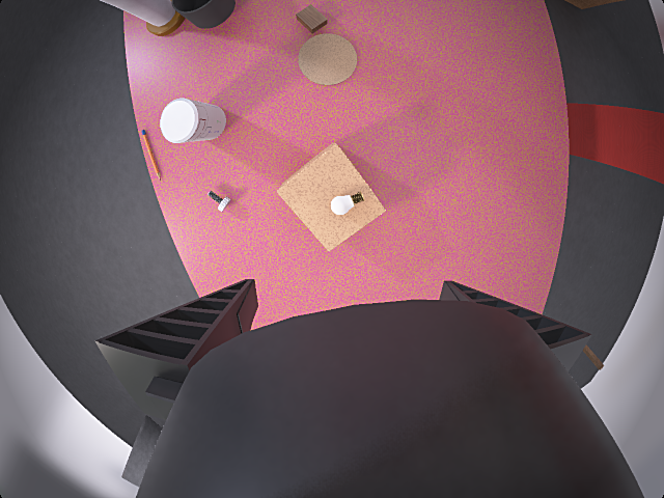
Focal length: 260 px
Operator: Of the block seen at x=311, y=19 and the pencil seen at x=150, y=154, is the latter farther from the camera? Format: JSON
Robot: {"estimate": true}
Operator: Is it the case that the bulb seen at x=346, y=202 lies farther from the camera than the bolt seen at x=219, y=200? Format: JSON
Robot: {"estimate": false}
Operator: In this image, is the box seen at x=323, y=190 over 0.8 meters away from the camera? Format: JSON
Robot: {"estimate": false}
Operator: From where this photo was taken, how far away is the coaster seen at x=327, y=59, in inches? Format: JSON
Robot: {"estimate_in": 14.0}
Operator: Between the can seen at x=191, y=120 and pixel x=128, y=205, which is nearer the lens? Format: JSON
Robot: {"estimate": "can seen at x=191, y=120"}
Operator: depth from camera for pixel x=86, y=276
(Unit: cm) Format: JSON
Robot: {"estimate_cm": 122.2}
